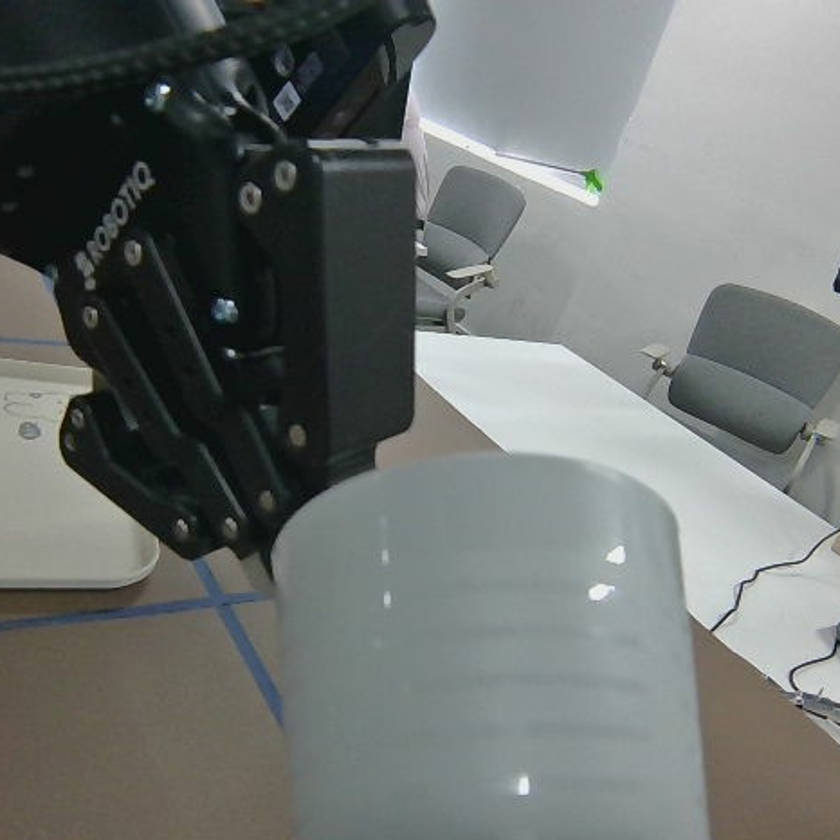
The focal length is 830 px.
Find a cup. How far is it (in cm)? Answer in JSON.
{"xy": [485, 639], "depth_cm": 12.2}
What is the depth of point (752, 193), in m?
2.695
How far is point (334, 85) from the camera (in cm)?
27.3
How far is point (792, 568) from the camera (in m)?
1.132
